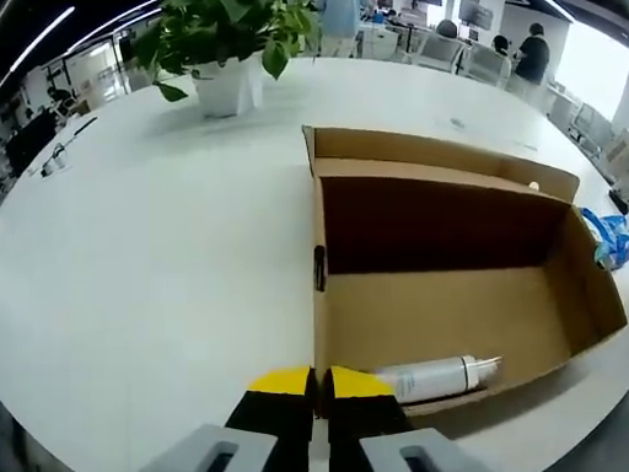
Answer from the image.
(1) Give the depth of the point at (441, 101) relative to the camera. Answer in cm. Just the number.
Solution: 55.3
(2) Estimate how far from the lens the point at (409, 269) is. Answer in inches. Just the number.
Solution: 9.1
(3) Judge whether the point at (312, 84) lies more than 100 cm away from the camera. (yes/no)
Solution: no
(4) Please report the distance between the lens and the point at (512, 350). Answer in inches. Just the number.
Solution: 6.7
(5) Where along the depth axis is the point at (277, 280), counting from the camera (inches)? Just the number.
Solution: 9.1
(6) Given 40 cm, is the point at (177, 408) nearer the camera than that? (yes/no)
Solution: yes
